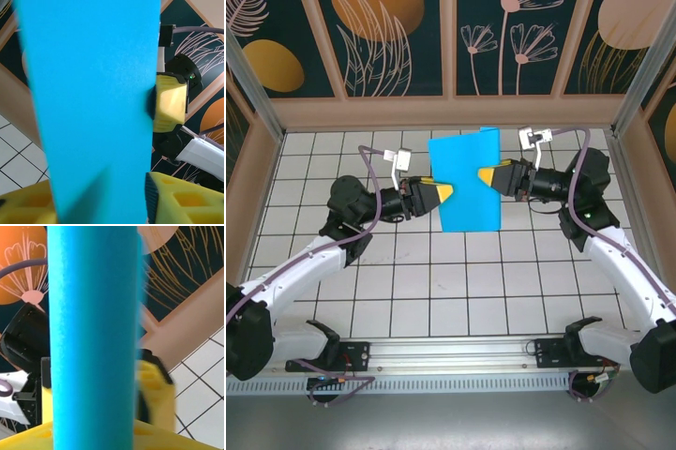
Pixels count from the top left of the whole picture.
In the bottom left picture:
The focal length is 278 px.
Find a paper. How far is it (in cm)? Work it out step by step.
Position in the image: (93, 334)
Endpoints: (49, 328), (139, 325)
Span in the image = √((139 − 49)² + (328 − 325)²) = 90 px
Physical span ≈ 1.7 cm
Distance = focal length × physical span ÷ span in the image = 278 × 1.7 ÷ 90 = 5.3 cm
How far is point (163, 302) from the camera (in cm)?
78.7
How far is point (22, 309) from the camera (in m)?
0.304
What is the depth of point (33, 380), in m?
0.342
